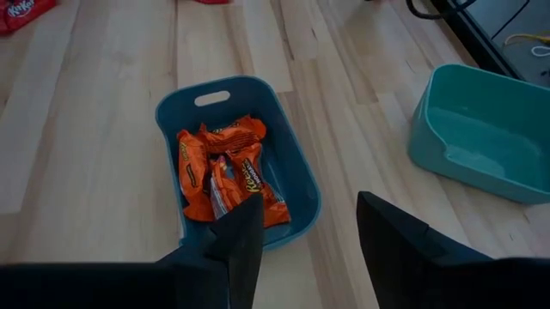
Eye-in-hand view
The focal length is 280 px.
**Question:** If someone said the camera shows the orange candy packet @ <245, 158> on the gripper's left, would you disagree or agree?
**Answer:** agree

**Question:** For the longest reach from an image edge to the teal bin @ <479, 141>, should the arm enter from the right or left edge?
**Answer:** left

